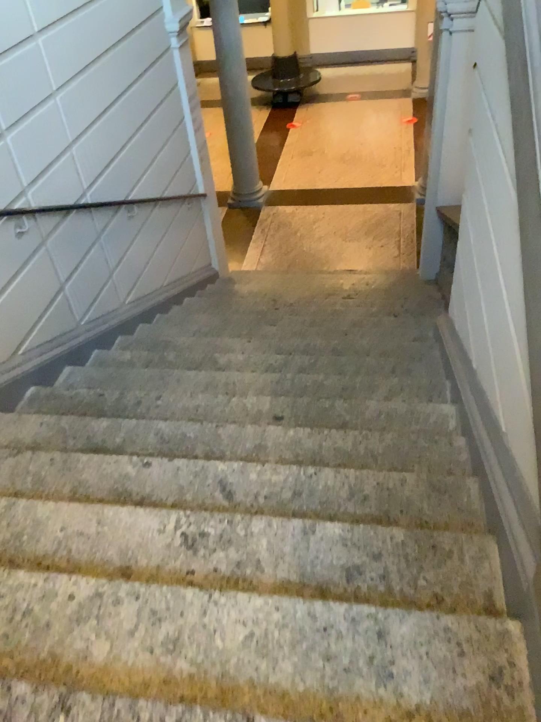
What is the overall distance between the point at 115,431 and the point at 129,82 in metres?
2.92

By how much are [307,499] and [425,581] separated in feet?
1.78

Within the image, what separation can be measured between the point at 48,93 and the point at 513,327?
9.26 ft

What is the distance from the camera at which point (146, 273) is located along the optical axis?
190 inches

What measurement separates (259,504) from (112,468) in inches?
26.1

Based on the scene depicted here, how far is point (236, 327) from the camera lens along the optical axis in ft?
14.6

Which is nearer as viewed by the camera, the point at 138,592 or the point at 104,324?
the point at 138,592

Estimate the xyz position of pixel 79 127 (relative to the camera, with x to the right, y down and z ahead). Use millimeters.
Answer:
(-1174, -1396, 3686)

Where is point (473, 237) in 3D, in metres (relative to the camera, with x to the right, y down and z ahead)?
(0.93, -0.53, 2.71)

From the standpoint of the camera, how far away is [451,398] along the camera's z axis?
3020mm

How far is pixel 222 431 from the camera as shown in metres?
2.68

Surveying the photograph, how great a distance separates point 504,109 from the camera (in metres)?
2.04

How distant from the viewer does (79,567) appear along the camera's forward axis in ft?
5.98

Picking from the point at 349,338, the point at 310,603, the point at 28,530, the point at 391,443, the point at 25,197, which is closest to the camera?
the point at 310,603

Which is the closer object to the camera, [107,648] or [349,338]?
[107,648]

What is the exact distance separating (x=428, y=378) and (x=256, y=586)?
75.7 inches

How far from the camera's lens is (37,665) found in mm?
1452

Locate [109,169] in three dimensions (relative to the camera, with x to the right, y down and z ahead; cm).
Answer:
(-110, -127, 414)

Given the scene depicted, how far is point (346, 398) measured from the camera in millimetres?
3029

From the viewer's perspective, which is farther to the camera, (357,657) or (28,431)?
(28,431)

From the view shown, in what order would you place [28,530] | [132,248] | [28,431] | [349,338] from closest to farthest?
[28,530] → [28,431] → [349,338] → [132,248]

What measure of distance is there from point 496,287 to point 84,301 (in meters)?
2.66

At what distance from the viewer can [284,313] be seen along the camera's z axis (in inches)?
190
